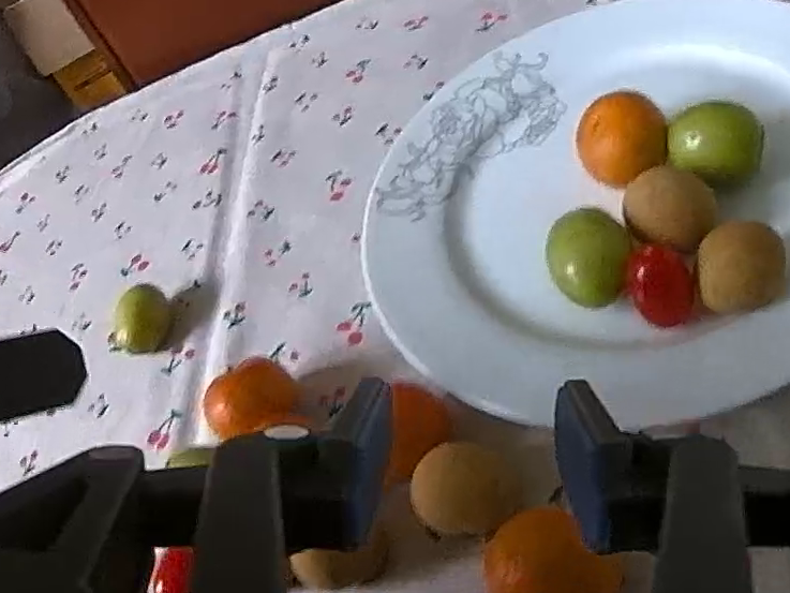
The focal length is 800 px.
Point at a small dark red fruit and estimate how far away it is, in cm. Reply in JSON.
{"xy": [658, 281], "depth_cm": 22.9}
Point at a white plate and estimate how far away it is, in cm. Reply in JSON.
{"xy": [479, 174], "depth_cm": 31.9}
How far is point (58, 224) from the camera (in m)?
0.424
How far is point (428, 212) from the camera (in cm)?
30.5
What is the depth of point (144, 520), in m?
0.081
